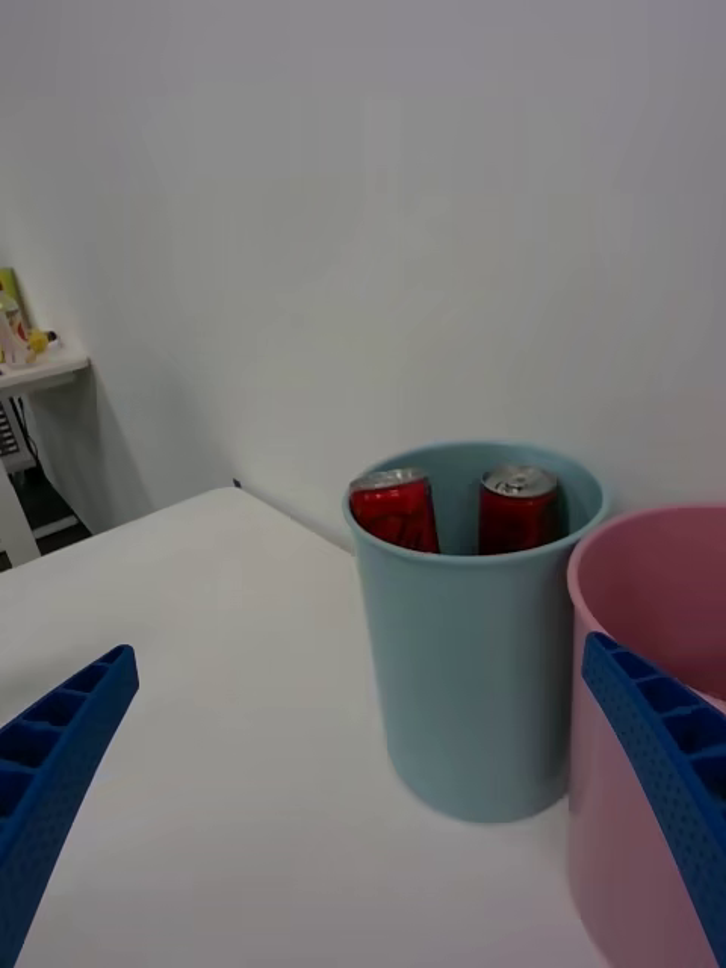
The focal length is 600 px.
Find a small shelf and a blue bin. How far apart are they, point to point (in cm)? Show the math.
Small shelf: at (41, 365), depth: about 150.2 cm
Blue bin: at (469, 679), depth: about 34.9 cm
Gap across the image: about 96.8 cm
Depth gap = 150.2 - 34.9 = 115.3 cm
Total distance = sqrt(gap across the image^2 + depth gap^2) = sqrt(96.8^2 + 115.3^2) = 150.5 cm
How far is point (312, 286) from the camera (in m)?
0.630
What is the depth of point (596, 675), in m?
0.144
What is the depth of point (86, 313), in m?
1.377
